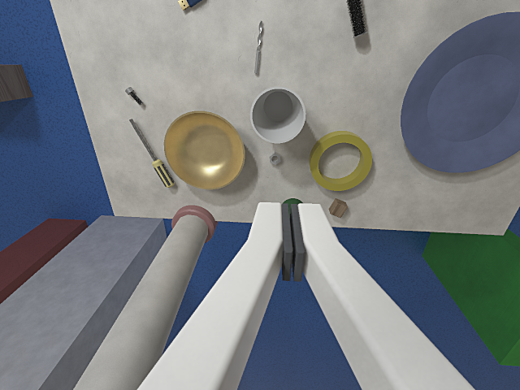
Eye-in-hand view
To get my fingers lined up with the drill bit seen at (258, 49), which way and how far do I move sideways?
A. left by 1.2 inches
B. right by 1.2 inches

A

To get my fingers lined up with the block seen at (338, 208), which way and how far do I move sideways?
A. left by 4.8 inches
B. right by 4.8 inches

B

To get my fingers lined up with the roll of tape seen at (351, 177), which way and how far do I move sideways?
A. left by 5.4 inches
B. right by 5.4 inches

B

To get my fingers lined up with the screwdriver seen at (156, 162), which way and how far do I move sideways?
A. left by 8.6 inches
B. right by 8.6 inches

A

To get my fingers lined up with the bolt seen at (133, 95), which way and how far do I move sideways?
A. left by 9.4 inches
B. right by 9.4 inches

A

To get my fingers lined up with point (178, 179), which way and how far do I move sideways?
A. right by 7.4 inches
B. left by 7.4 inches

B

